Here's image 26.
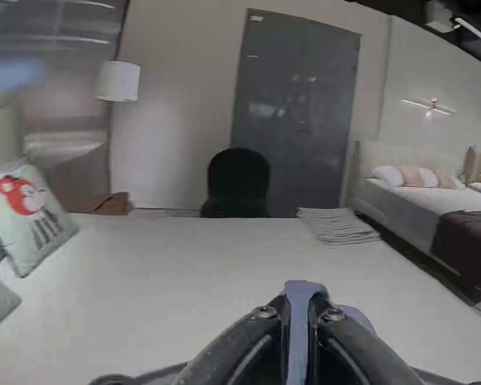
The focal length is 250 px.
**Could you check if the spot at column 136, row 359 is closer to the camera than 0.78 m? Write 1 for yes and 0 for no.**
1

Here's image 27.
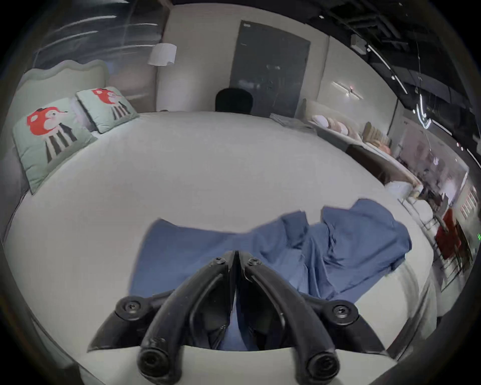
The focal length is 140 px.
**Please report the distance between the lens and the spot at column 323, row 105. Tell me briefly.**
Looking through the camera, the spot at column 323, row 105 is about 2.34 m away.

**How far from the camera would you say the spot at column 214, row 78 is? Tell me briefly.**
Measured from the camera, the spot at column 214, row 78 is 1.97 m away.

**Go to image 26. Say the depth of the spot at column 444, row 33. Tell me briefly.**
The estimated depth of the spot at column 444, row 33 from the camera is 2.47 m.

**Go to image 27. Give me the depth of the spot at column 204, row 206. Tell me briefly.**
The estimated depth of the spot at column 204, row 206 from the camera is 0.21 m.

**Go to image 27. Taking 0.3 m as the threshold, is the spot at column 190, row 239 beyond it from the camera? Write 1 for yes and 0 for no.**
0

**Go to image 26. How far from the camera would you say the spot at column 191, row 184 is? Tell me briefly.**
Along the camera's viewing axis, the spot at column 191, row 184 is 2.77 m out.

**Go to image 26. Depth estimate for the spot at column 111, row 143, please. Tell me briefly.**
In camera coordinates, the spot at column 111, row 143 has a depth of 2.53 m.

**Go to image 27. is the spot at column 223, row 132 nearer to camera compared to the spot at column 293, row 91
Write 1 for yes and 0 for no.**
1

